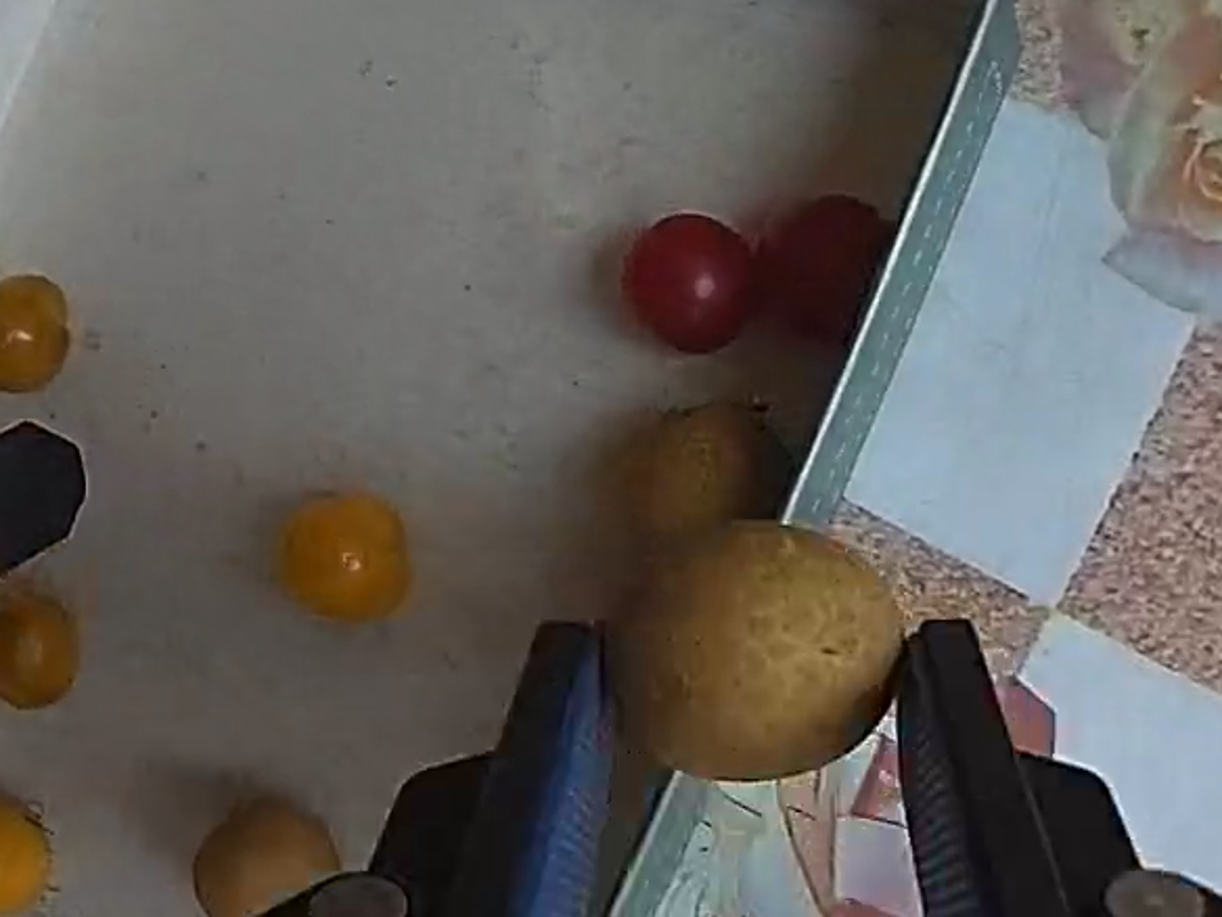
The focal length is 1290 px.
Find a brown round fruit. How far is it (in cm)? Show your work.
Pixel: (760, 643)
Edges: (716, 781), (787, 523)
Span in pixels = sqrt((787 - 716)^2 + (781 - 523)^2) = 268 px
Actual span ≈ 2.6 cm
Depth = focal length * actual span / span in pixels = 1290 * 2.6 / 268 = 12.5 cm
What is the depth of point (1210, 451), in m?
0.18
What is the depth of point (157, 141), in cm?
23.6
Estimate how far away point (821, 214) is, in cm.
18.2
